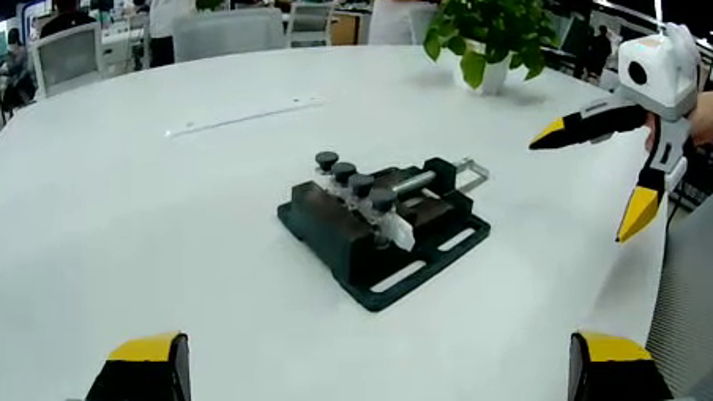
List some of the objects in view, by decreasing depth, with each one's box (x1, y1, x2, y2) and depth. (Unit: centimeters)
gray mesh chair: [286, 2, 336, 47]; 277.0 cm
white office desk: [101, 28, 144, 66]; 169.4 cm
gray mesh chair: [174, 8, 284, 62]; 104.5 cm

